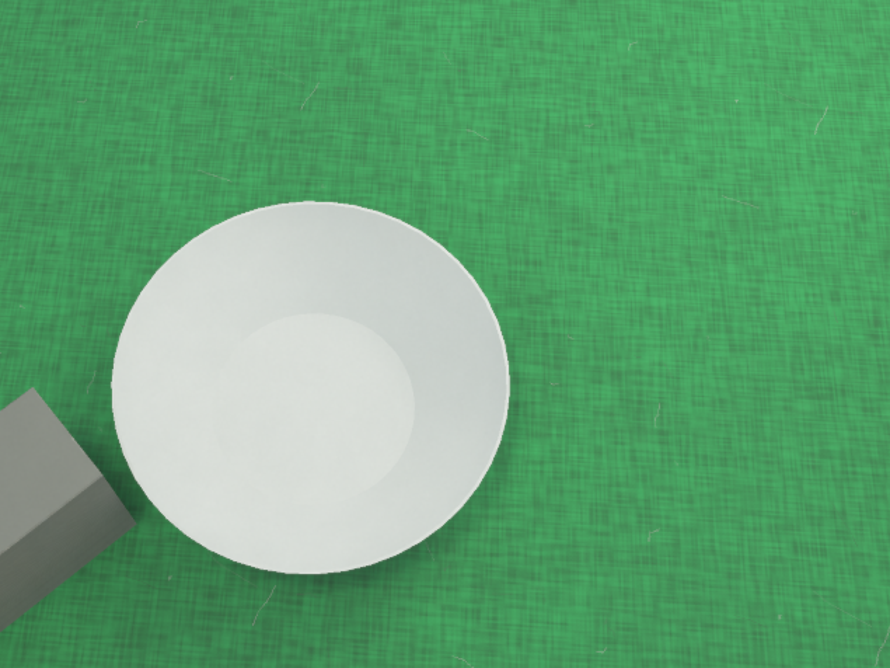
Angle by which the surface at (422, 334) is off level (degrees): 43 deg
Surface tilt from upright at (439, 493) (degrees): 43 deg
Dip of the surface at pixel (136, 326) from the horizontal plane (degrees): 55 deg
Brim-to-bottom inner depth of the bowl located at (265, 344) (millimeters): 48 millimeters
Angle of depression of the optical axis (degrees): 66 deg
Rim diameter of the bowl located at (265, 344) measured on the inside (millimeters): 205 millimeters
